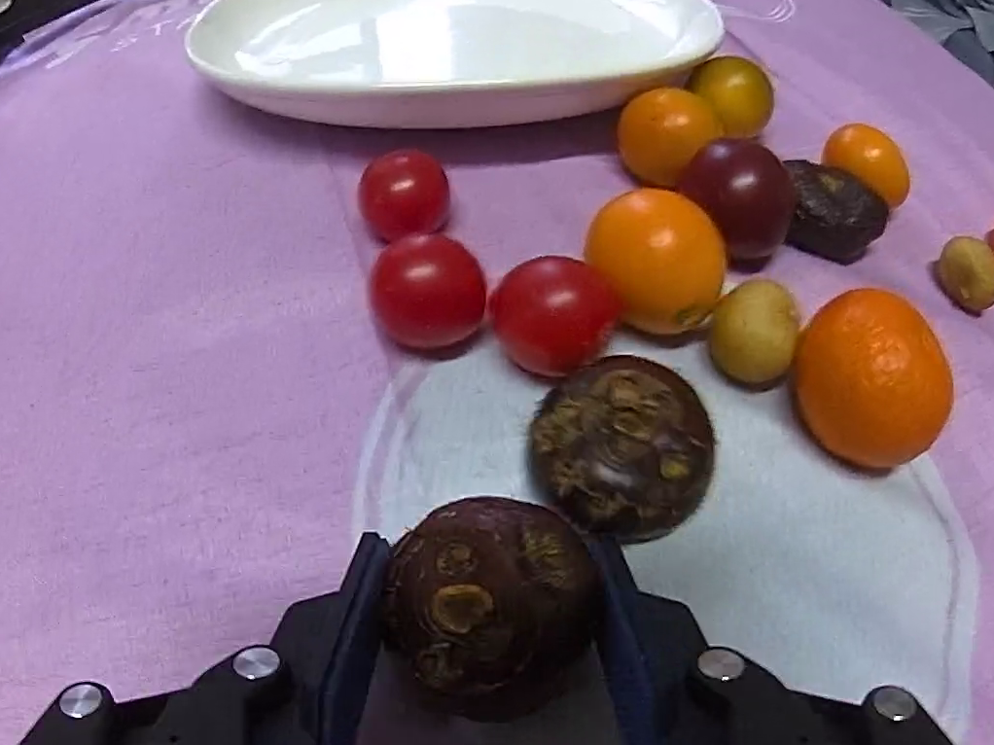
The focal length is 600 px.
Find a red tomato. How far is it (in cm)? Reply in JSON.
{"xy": [551, 310], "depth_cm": 13.3}
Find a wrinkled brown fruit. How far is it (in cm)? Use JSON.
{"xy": [492, 605], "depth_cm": 9.7}
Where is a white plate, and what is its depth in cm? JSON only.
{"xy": [448, 30], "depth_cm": 25.9}
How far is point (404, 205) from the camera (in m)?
0.16
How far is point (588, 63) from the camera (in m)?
0.24
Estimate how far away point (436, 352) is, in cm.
15.5
